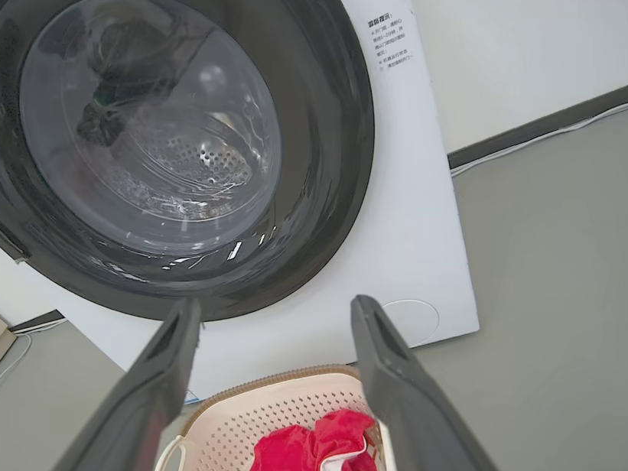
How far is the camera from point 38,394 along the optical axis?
1.033 metres

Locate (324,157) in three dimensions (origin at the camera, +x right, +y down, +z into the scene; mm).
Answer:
(10, -90, 458)

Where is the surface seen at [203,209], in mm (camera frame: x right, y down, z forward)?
(-162, -37, 540)

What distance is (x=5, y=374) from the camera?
126.8 centimetres

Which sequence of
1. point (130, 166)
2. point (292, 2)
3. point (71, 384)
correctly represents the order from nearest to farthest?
point (292, 2)
point (130, 166)
point (71, 384)

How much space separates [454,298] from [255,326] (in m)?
0.326

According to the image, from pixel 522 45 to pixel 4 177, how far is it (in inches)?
46.93

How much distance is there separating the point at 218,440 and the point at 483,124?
3.589ft

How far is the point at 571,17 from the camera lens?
3.442 ft

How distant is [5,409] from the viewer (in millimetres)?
1052

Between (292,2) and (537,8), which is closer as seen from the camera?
(292,2)

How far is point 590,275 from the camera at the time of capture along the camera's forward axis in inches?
27.83

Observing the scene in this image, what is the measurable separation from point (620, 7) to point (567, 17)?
0.131 m

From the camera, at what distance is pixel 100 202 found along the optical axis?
522mm

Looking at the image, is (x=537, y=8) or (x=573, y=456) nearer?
(x=573, y=456)

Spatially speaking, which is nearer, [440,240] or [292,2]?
[292,2]

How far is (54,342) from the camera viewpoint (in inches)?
50.51

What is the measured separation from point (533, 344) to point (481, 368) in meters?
0.091

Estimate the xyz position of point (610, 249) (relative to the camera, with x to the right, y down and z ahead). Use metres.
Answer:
(0.534, 0.028, 0.738)

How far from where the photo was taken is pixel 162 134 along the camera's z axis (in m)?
0.499

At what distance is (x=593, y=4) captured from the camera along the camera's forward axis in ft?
3.396

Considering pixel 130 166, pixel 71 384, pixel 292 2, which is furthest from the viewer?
pixel 71 384

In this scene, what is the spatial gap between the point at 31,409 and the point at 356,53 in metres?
1.272
